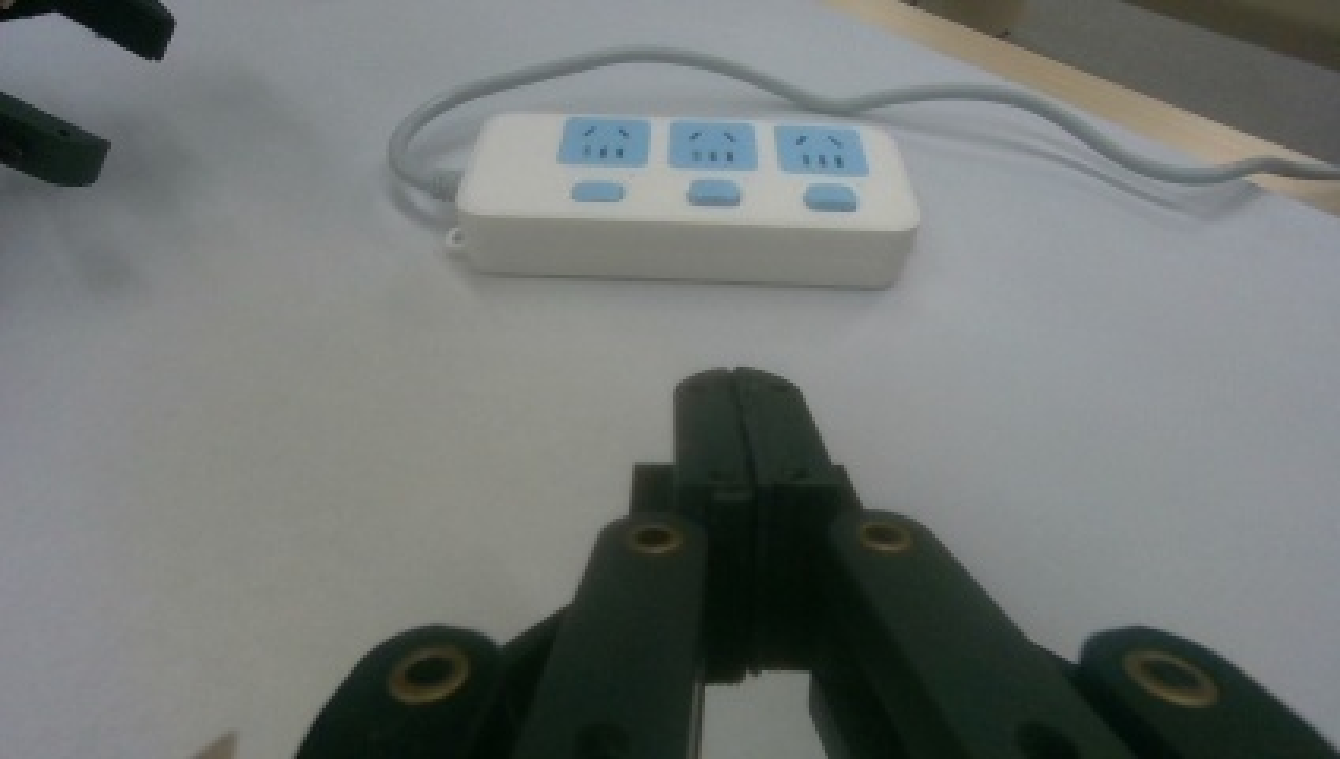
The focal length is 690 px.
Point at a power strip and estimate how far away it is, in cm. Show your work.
Pixel: (602, 197)
Opposite edges: (458, 190), (916, 208)
Apparent span = sqrt((916 - 458)**2 + (208 - 190)**2) = 458 px
Actual span ~ 16.6 cm
Distance = focal length * actual span / apparent span = 690 * 16.6 / 458 = 25.0 cm
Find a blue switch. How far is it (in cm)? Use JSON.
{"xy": [709, 191], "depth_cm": 24.6}
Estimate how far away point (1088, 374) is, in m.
0.239
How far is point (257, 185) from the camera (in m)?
0.294
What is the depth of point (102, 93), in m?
0.338
